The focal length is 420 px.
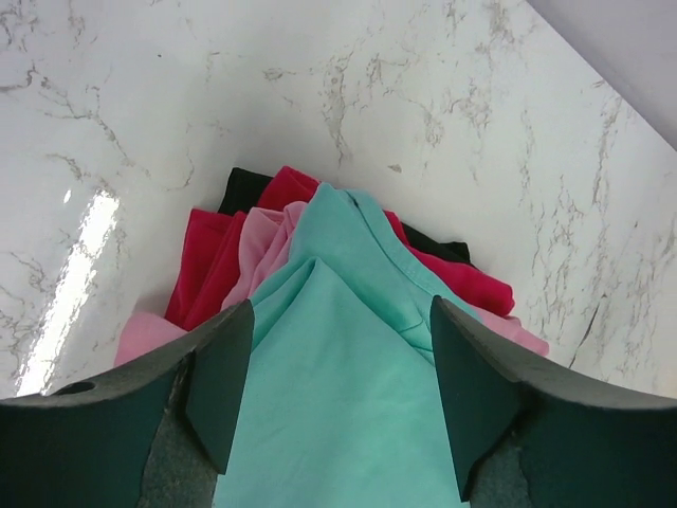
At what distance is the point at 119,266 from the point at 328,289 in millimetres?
145

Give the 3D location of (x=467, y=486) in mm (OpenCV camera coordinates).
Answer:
(31, 58, 103)

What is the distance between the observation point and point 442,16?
30.7cm

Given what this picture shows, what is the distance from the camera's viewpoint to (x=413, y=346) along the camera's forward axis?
0.803 ft

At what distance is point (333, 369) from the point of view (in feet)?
0.685

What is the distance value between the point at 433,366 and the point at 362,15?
0.238 metres

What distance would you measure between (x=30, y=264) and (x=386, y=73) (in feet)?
0.856

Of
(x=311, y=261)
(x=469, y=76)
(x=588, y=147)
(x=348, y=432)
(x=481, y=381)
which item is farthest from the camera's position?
(x=588, y=147)

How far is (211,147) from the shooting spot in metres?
0.265

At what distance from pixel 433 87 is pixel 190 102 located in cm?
17.7

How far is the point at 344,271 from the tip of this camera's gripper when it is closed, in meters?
0.064

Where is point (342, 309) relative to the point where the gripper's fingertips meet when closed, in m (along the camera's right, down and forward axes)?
(0.000, 0.008, 0.058)

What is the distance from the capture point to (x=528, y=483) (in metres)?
0.071

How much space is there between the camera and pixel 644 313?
48.2 centimetres

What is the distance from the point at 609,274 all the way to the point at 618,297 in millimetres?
35

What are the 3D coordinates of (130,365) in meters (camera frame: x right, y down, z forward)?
(-0.045, 0.023, 0.087)

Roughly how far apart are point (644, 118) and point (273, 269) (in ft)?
1.389

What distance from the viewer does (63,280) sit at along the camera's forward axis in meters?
0.248

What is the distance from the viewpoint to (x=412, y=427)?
0.765 feet

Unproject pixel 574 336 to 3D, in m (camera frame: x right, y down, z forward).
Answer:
(0.247, 0.086, 0.441)

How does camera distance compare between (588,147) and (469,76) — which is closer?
(469,76)

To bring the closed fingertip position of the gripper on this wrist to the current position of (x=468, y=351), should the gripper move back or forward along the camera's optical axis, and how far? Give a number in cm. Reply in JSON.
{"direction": "back", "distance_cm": 4.9}

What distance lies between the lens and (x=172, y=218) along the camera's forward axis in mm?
264

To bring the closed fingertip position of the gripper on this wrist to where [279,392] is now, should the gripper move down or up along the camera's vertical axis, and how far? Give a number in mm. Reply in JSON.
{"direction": "down", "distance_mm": 46}

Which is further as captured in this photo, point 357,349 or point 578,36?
point 578,36

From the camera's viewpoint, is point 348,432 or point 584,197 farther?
point 584,197

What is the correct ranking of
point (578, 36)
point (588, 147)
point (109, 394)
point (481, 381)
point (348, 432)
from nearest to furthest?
1. point (109, 394)
2. point (481, 381)
3. point (348, 432)
4. point (578, 36)
5. point (588, 147)
